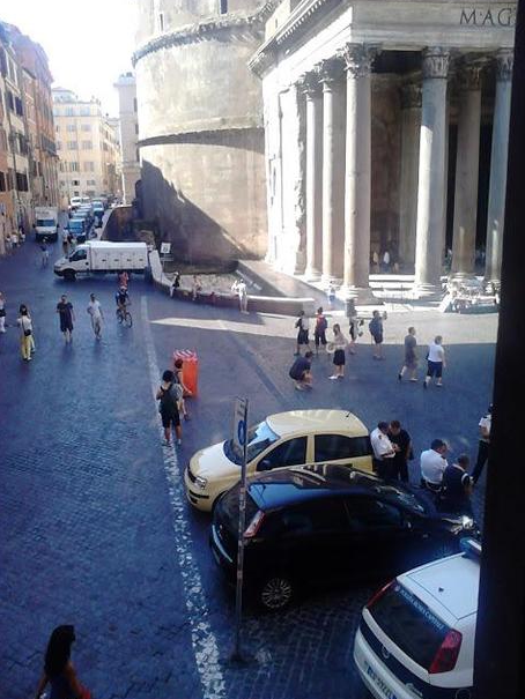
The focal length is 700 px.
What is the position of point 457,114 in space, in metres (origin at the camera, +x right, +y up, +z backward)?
(9.00, 10.85, -32.45)

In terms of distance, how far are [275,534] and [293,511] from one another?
330 mm

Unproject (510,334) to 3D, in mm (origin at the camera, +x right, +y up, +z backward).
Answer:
(1409, 85, -3990)

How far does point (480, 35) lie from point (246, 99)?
2017cm

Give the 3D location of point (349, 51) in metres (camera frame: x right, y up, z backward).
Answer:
(2.93, 10.02, -23.59)

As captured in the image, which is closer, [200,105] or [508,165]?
[508,165]

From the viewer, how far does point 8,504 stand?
34.2ft

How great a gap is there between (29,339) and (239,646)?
1392 cm

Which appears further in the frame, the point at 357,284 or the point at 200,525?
the point at 357,284

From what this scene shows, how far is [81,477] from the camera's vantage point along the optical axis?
37.4 ft

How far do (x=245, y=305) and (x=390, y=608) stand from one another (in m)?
20.5

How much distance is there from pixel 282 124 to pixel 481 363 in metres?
20.7

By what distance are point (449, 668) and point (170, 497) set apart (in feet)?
19.1

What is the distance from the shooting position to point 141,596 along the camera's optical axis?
8096 mm

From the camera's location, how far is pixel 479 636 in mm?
4388

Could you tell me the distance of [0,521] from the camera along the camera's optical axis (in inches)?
388

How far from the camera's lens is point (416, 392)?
52.4 ft

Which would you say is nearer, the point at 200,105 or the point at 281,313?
the point at 281,313

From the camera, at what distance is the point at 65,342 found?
21.6m

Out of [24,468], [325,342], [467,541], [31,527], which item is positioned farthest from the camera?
[325,342]

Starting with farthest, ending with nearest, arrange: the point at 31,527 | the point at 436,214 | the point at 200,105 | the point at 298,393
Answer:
the point at 200,105 → the point at 436,214 → the point at 298,393 → the point at 31,527

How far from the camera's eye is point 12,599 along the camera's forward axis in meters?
8.06

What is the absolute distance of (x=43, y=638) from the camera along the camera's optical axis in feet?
24.2
